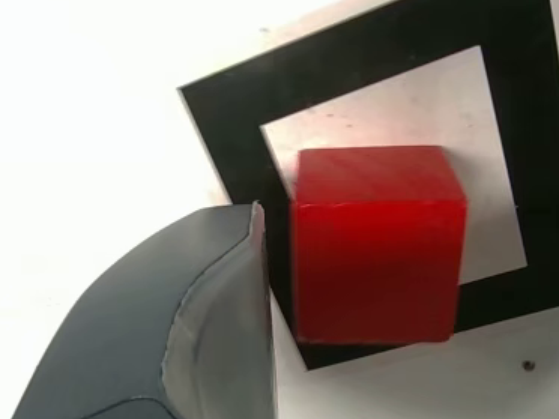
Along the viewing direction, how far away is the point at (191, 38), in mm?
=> I'd say 162 mm.
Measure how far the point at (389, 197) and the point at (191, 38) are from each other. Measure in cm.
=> Approximately 7.1 cm.
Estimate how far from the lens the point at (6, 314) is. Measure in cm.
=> I'd say 20.4 cm.
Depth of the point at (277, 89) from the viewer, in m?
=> 0.167 m, roughly.
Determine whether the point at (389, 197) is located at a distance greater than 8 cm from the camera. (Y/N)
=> Y
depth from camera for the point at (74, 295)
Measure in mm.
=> I'd say 199 mm.
